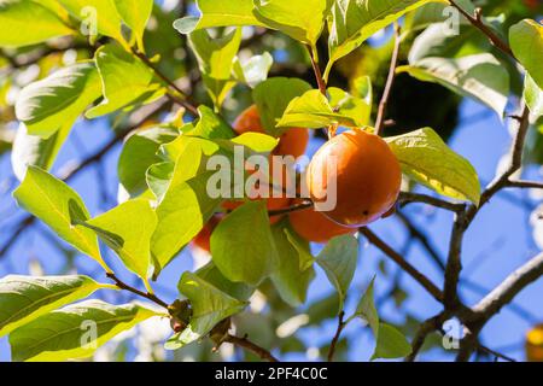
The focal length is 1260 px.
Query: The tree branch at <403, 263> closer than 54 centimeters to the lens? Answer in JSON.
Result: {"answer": false}
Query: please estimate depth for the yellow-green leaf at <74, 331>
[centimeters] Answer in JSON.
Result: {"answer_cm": 87.3}
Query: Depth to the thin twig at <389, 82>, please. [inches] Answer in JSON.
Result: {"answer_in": 38.4}
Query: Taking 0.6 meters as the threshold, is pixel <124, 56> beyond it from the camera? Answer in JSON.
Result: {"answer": true}
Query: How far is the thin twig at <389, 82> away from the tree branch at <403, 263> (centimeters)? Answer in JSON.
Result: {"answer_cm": 17.3}
